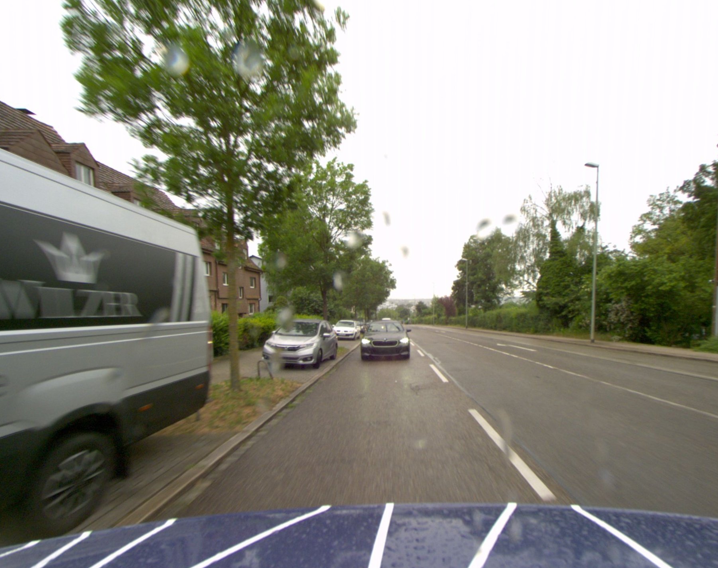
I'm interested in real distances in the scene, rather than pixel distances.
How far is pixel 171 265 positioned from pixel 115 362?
52.7 inches

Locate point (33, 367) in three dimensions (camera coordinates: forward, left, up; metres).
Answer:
(2.49, 2.07, -0.55)

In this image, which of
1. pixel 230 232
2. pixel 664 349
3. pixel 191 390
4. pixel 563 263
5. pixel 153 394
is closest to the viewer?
pixel 153 394

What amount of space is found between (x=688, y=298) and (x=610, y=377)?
39.7ft

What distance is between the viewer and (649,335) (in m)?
18.7

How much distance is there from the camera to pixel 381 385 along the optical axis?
8.72m

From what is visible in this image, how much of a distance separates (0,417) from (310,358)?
8.59 meters

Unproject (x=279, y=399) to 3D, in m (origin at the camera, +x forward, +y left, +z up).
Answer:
(7.26, 1.56, -2.34)

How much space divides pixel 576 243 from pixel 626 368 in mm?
19191

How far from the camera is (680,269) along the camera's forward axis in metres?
16.7

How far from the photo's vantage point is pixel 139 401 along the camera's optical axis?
340 centimetres

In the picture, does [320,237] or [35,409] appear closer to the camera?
[35,409]

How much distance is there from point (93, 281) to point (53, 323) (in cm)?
53

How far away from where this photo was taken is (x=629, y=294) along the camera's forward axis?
18.0 m

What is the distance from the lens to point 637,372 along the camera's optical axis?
31.8 ft

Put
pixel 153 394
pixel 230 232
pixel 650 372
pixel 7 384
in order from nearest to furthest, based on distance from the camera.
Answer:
pixel 7 384
pixel 153 394
pixel 230 232
pixel 650 372

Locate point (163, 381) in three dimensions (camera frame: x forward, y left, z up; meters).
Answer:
(3.74, 1.94, -0.99)

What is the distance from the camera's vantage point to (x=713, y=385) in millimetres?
7719

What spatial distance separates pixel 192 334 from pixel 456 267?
5612 cm

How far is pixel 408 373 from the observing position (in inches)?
432

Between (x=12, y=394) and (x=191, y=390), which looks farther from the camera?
(x=191, y=390)

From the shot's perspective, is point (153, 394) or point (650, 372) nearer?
point (153, 394)

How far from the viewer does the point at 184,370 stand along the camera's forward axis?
13.3ft
